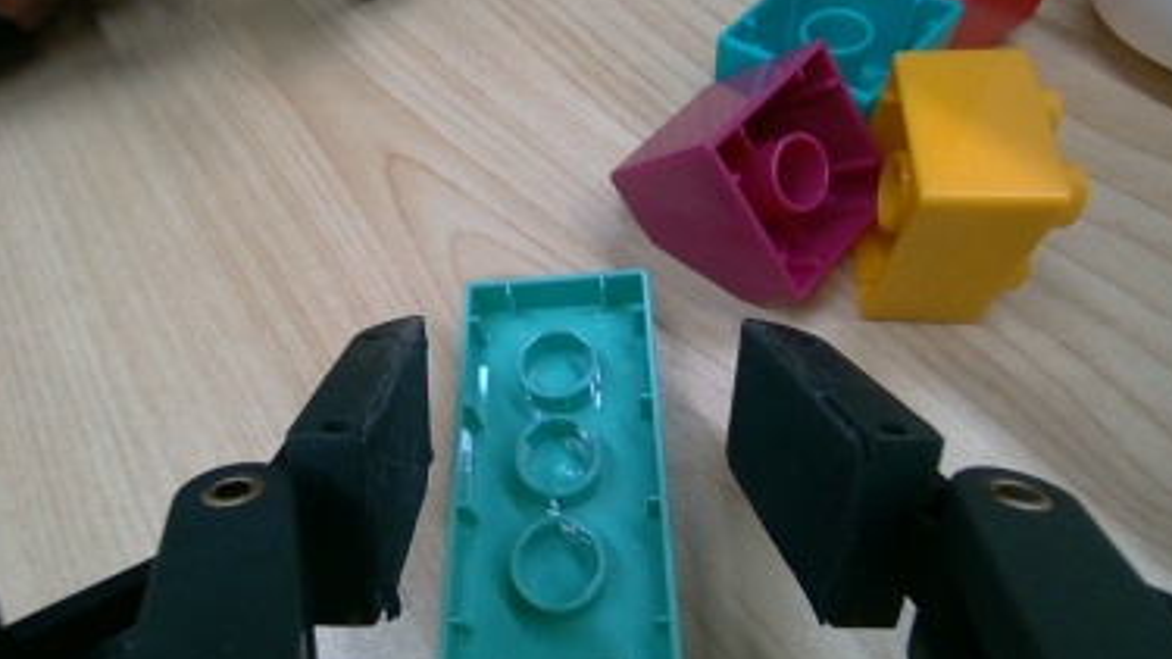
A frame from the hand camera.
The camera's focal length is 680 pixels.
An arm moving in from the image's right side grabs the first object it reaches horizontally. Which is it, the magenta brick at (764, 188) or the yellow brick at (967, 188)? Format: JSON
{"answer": "the yellow brick"}
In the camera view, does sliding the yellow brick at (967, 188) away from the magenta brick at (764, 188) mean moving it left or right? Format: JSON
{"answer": "right"}
